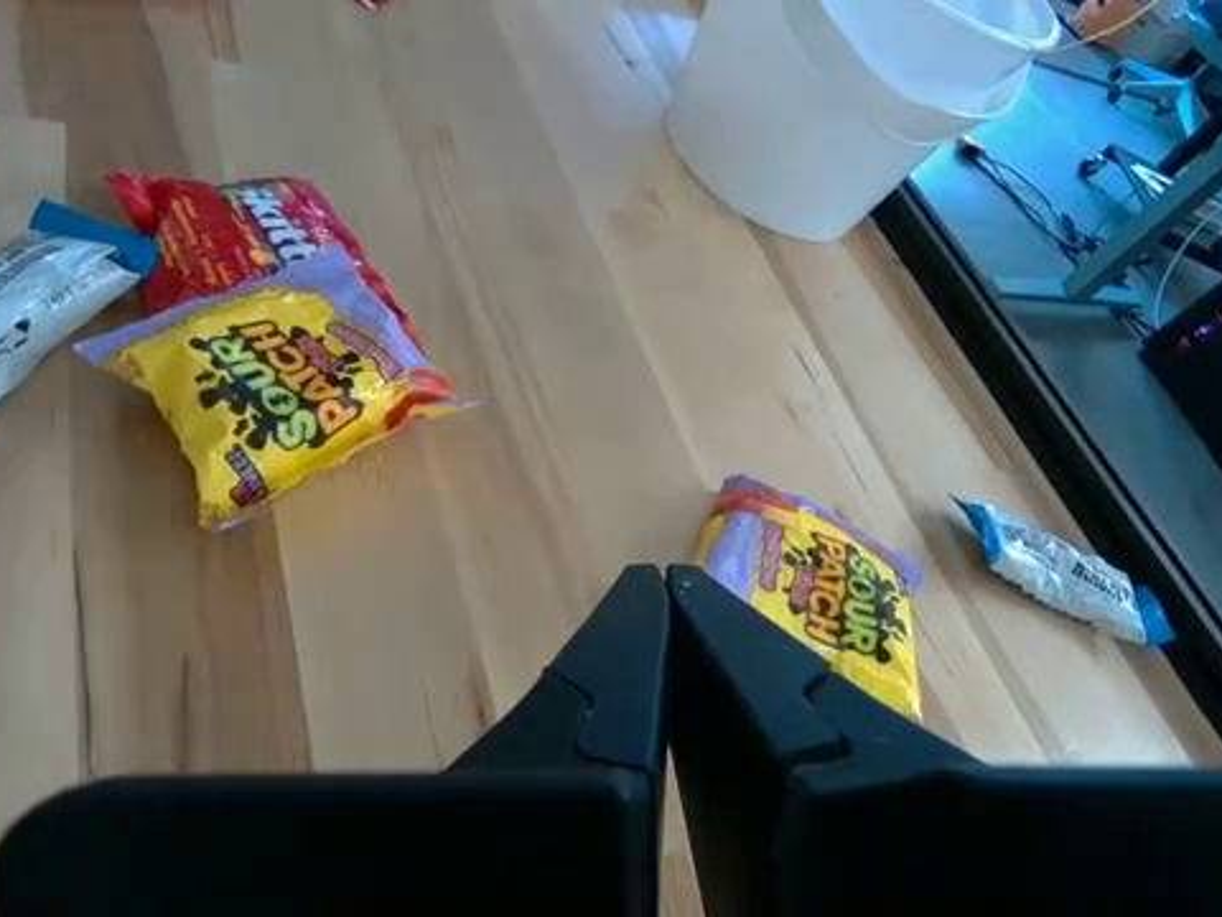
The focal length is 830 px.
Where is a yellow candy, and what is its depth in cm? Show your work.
Position in the image: (813, 592)
Edges: (712, 507), (914, 645)
Span in the image = √((914 - 712)² + (645 - 507)²) = 245 px
True span ≈ 7.1 cm
Depth = focal length · true span / span in the image = 830 · 7.1 / 245 = 24.1 cm
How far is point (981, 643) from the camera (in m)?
0.286
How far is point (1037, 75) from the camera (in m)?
3.767
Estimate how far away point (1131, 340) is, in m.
2.562
